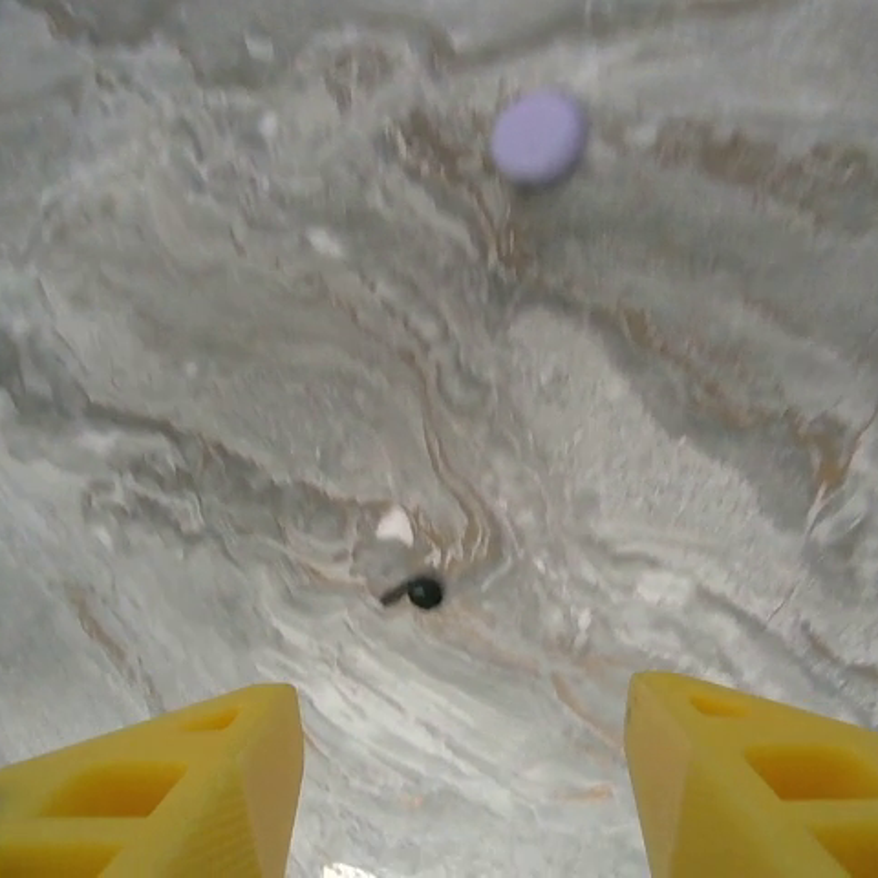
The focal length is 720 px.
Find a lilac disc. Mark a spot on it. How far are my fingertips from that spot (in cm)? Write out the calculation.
Where the fingertips would meet: at (462, 710), depth ~ 9.3 cm
Lilac disc: at (538, 132), depth ~ 36.5 cm
Ahead = object depth - fingertip depth = 36.5 - 9.3 = 27.2 cm
Right of the fingertips ~ 4.2 cm
Down from the fingertips ~ -19.3 cm
Total distance = sqrt(ahead**2 + right**2 + down**2) = sqrt(27.2**2 + 4.2**2 + (-19.3)**2) = 33.6 cm
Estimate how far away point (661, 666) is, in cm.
29.8
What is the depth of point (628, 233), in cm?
35.2
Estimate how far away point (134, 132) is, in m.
0.524
